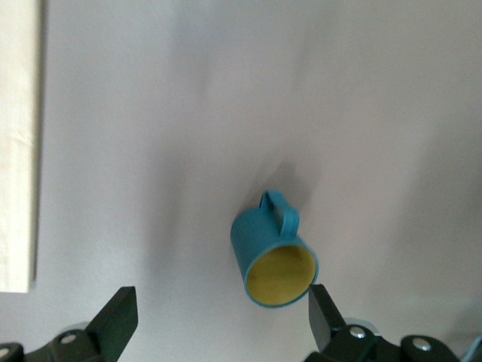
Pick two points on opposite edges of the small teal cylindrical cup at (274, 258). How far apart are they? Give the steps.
True span ≈ 11.2 cm
Edge pixels: (254, 208), (292, 301)
Apparent span = √((292 - 254)² + (301 - 208)²) = 100 px
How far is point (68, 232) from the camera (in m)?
0.334
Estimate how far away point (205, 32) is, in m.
0.297
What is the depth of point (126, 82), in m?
0.298
